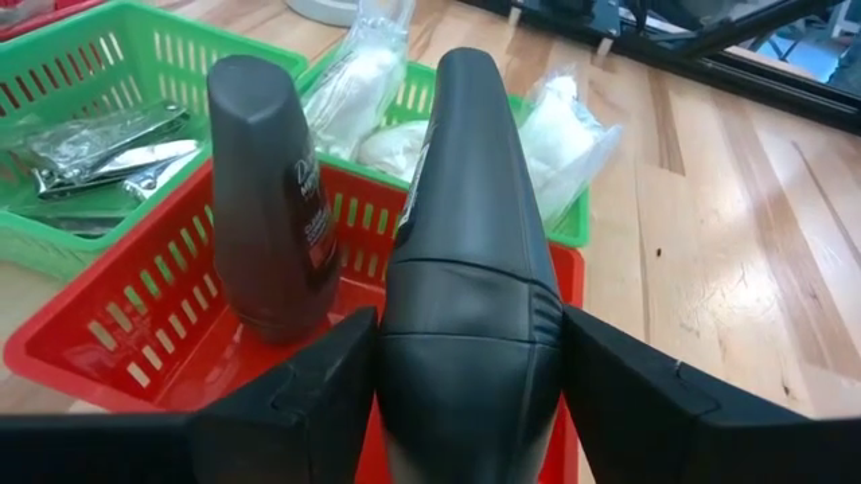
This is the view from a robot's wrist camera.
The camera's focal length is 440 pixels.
7.7 centimeters wide hole, the dark bottle at (276, 248) pass or not
Reply YES or NO. Answer: YES.
What's the depth of the green tray at (127, 55) in this frame? In cm, please. Number only. Answer: 24.4
i need the depth for the dark bottle at (276, 248)
In cm, please. Number only. Answer: 13.3
